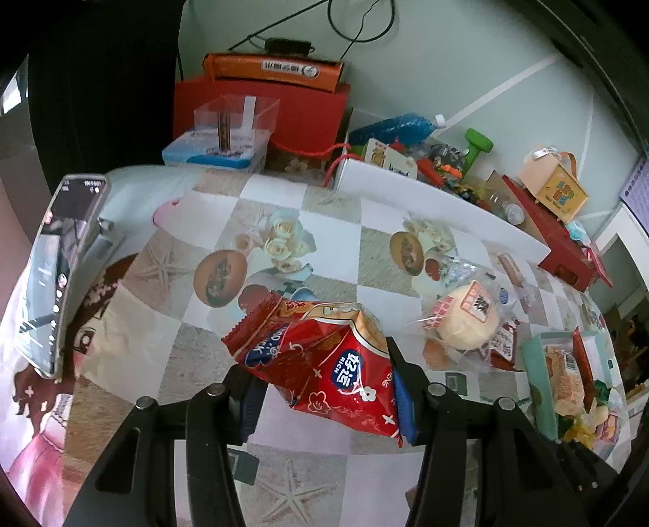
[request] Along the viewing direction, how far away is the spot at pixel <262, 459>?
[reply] About 0.114 metres.
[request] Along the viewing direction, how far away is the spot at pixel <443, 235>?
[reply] About 0.267 metres.
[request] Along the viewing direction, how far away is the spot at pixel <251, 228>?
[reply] About 0.208 metres.
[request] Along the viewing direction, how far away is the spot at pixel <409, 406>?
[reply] About 0.071 metres.
